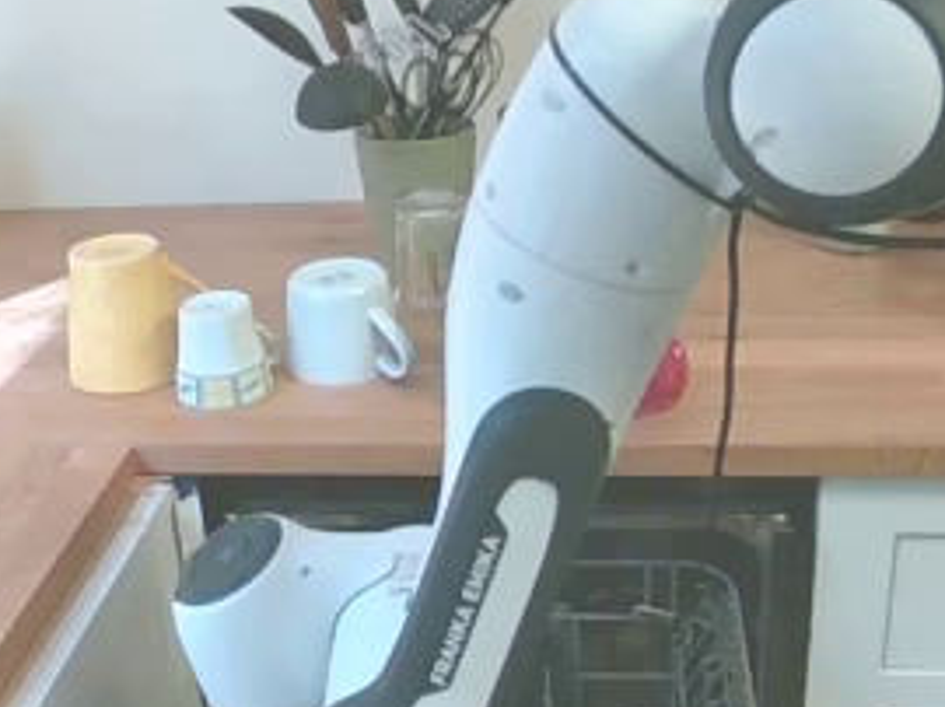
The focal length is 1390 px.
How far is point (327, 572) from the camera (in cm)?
73.7
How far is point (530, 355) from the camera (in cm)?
59.9
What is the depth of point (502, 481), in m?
0.598
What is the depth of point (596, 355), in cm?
60.0
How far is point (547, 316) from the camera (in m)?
0.596
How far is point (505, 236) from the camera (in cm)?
60.2
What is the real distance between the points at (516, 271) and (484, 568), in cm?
13.2
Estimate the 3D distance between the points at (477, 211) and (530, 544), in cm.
14.8
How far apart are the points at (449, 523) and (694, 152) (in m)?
0.190
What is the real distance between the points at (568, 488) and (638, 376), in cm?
6.1
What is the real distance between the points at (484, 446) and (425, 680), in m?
0.119
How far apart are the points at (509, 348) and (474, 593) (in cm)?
11.1
